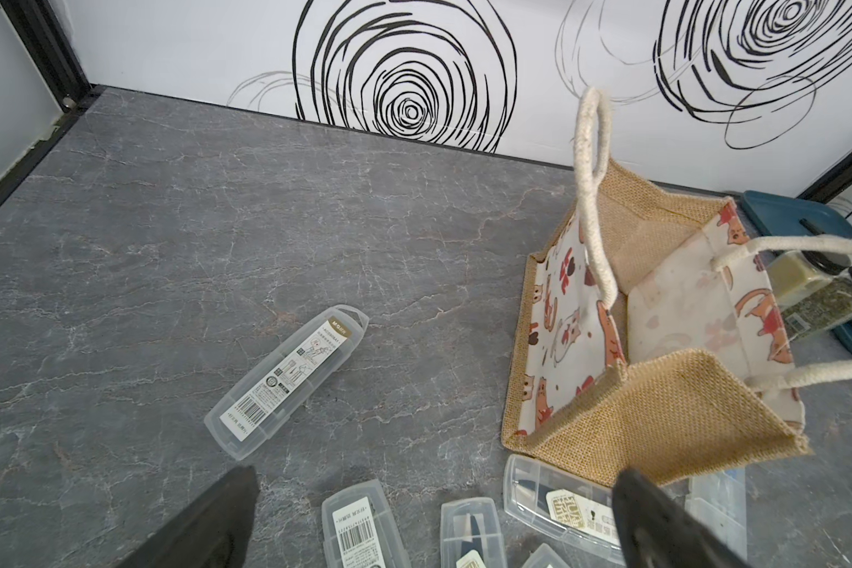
Along the gripper's pointing direction, the bag at (663, 410) lies ahead of the fingertips by 132 millimetres.
Laterally, the bag at (663, 410) lies away from the gripper tips by 164 millimetres to the right.
